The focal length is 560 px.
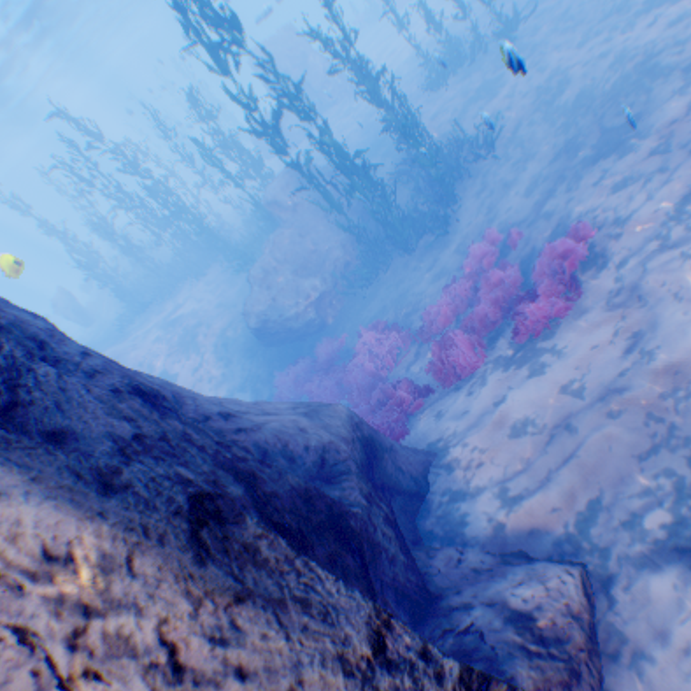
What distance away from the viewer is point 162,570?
253 cm

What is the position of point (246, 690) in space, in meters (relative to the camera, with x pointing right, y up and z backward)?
(-0.41, -1.48, -2.39)

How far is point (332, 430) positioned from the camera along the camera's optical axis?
6.58 meters

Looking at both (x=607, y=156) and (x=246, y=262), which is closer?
(x=607, y=156)

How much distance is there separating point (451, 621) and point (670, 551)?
7.52ft

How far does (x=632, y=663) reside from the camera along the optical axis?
4.55 m

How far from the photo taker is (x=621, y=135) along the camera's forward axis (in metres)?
10.9

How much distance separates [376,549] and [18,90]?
1955 inches

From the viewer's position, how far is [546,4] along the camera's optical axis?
18.8 meters

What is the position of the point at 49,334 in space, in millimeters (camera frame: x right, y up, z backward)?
(-2503, 82, -5067)

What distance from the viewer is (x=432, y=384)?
427 inches

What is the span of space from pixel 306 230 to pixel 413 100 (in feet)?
24.3

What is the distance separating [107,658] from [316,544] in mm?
2179

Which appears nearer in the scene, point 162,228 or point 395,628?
point 395,628

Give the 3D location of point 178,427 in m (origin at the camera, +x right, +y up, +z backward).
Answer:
(-1.30, -0.66, -4.54)

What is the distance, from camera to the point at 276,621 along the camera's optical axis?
264 cm

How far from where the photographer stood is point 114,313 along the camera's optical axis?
32978 mm

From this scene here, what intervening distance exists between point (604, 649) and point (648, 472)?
2.00m

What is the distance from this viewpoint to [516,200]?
13065 millimetres

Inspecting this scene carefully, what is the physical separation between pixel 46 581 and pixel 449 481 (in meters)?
5.79

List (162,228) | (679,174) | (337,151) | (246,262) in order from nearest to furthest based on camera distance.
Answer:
(679,174), (337,151), (246,262), (162,228)

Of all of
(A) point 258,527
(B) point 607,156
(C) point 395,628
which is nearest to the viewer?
(C) point 395,628

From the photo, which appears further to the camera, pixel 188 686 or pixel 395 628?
pixel 395 628
